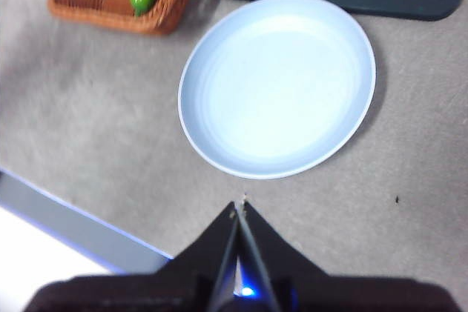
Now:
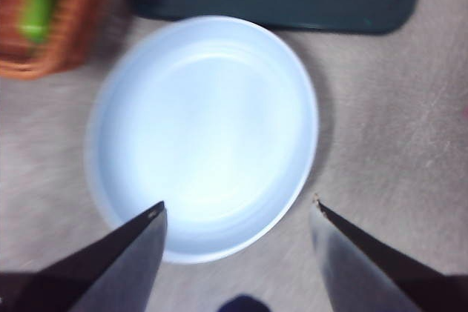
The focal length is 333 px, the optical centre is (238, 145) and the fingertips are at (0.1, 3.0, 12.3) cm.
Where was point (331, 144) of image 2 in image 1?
[383, 102]
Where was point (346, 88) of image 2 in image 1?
[399, 60]
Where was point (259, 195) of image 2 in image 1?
[317, 138]
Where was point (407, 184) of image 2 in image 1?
[445, 136]
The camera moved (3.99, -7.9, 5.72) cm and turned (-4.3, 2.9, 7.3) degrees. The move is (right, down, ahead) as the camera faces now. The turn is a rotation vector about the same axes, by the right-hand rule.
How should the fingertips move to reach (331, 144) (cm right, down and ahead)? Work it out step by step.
In image 1: (383, 102)
Lens distortion: small
With the camera's turn undone = (383, 102) rotated by (4.3, -2.9, -7.3) degrees = (357, 60)
Parallax in y = 60 - 144 = -84 px
Pixels from centre = 60 - 145 = -85 px
Depth = (focal length × move down - pixels from centre × move ahead) / parallax = (333 × (-7.9) - (-85) × 5.72) / (-84) = (-2630.7 - (-486.2)) / (-84) = -2144.5 / (-84) = 25.5 cm
Right of the camera = (x - centre x) × depth / focal length = (331 - 238) × 25.5 / 333 = 7.1 cm
Down from the camera = (y - centre y) × depth / focal length = (144 - 145) × 25.5 / 333 = -0.1 cm
Offset = (right, down, depth) - fingertips = (7.1, -0.1, 25.5) - (0.1, 3.0, 12.3) = (7.0, -3.1, 13.2) cm
Between the fingers? no
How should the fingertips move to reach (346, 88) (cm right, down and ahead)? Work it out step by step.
In image 1: (399, 60)
Lens distortion: small
With the camera's turn undone = (399, 60) rotated by (4.3, -2.9, -7.3) degrees = (369, 16)
Parallax in y = 16 - 88 = -72 px
Pixels from centre = 16 - 145 = -129 px
Depth = (focal length × move down - pixels from centre × move ahead) / parallax = (333 × (-7.9) - (-129) × 5.72) / (-72) = (-2630.7 - (-737.88)) / (-72) = -1892.82 / (-72) = 26.3 cm
Right of the camera = (x - centre x) × depth / focal length = (346 - 238) × 26.3 / 333 = 8.5 cm
Down from the camera = (y - centre y) × depth / focal length = (88 - 145) × 26.3 / 333 = -4.5 cm
Offset = (right, down, depth) - fingertips = (8.5, -4.5, 26.3) - (0.1, 3.0, 12.3) = (8.4, -7.5, 14.0) cm
Between the fingers? no
